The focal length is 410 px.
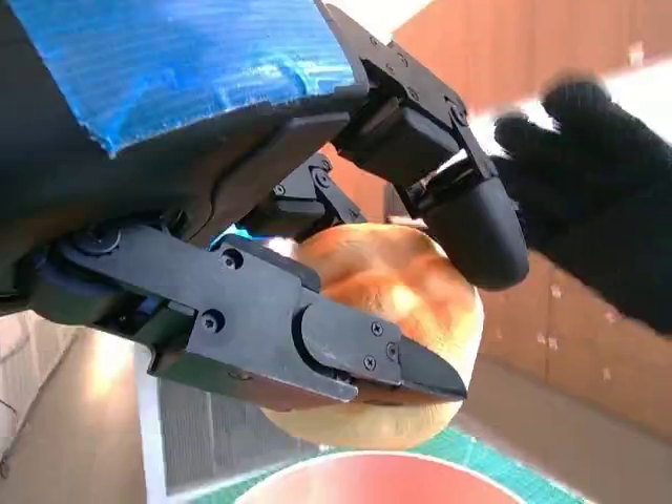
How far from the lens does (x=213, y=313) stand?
75 millimetres

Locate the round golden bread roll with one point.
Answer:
[407, 287]
